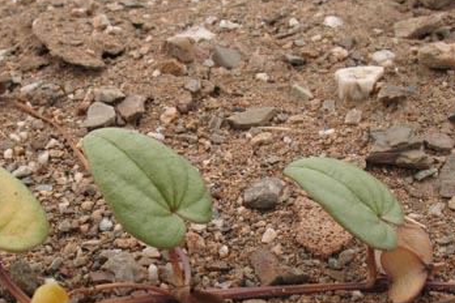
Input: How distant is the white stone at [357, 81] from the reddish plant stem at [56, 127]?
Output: 4.6 in
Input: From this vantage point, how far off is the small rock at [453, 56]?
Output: 15.9 in
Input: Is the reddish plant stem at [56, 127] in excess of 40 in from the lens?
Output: no
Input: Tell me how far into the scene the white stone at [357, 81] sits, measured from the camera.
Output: 15.7 in
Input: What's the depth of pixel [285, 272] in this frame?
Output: 13.0 in
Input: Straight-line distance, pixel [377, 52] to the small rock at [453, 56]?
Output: 1.2 in
